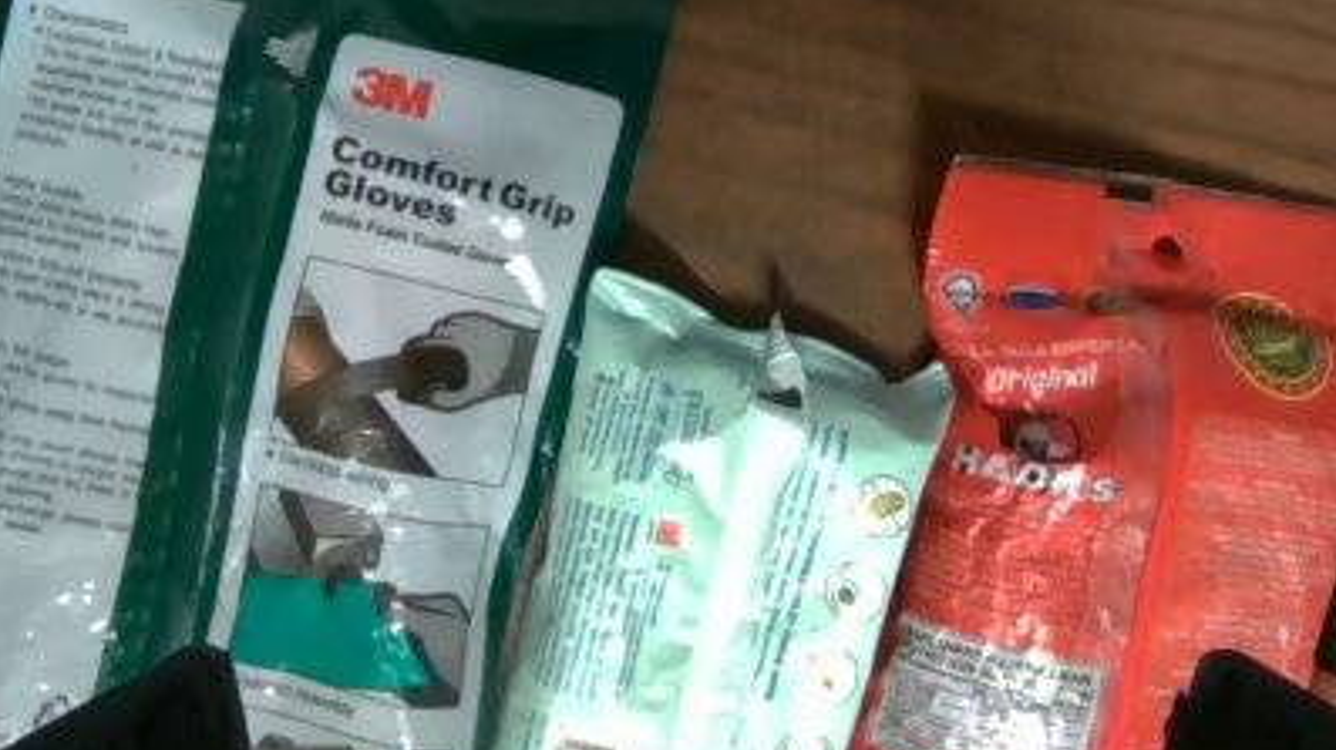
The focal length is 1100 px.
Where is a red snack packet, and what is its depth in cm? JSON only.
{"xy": [1115, 543], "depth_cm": 22.2}
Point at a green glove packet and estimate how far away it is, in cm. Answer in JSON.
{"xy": [254, 358], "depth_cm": 22.1}
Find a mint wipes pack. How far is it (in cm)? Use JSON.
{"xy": [708, 596], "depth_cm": 22.5}
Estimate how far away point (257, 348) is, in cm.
22.1
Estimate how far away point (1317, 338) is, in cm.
24.0
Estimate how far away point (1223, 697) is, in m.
0.09
